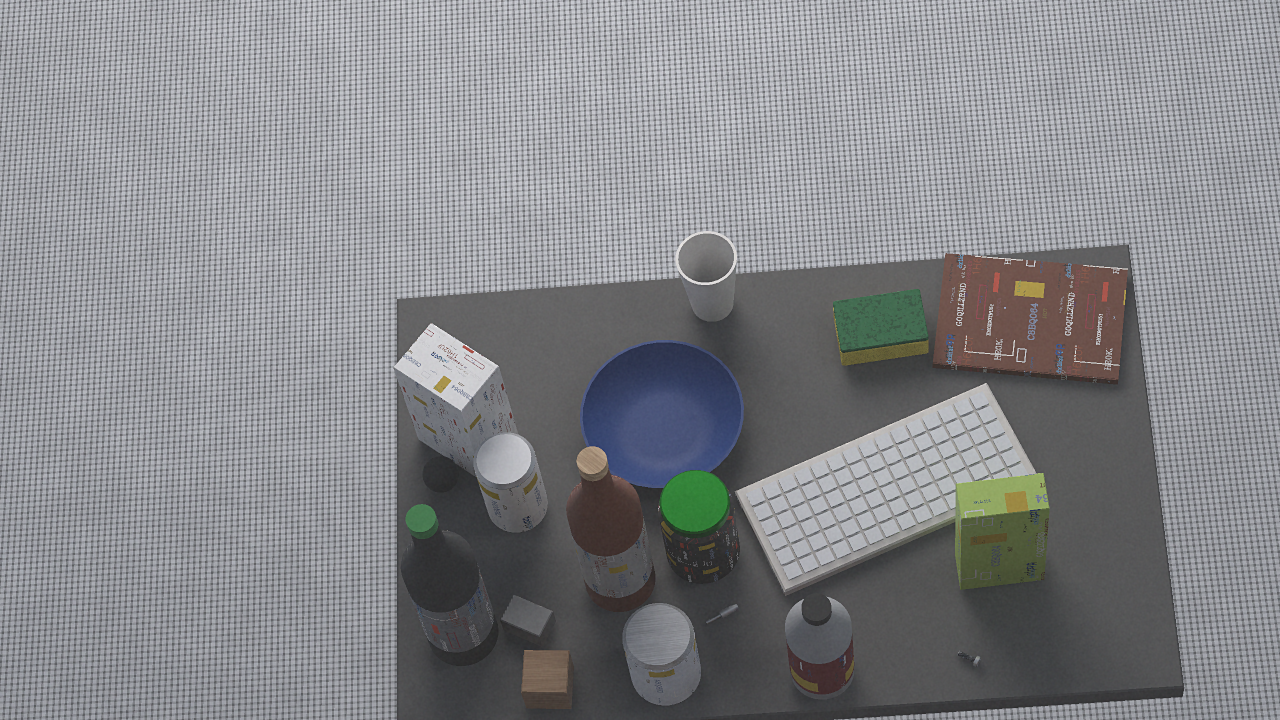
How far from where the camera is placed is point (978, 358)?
3.362 meters

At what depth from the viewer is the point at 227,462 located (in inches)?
163.42

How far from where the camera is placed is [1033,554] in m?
3.187

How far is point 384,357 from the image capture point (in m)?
4.203

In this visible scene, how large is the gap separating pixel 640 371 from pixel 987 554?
1.500 ft

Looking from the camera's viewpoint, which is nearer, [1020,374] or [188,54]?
[1020,374]

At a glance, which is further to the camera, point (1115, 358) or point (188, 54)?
point (188, 54)

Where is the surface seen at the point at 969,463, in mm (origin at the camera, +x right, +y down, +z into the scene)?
(354, 111, 3300)

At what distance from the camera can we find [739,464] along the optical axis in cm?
334.2

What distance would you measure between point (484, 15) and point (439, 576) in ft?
5.047

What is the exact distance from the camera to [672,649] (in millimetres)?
3134

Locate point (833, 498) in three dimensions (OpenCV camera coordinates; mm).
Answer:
(207, 148, 3296)

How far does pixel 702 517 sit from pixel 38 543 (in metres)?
1.290

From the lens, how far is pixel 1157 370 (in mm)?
4092

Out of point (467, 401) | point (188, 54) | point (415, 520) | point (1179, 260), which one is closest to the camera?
point (415, 520)

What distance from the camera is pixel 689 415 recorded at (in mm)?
3370

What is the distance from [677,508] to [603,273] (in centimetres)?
109.1
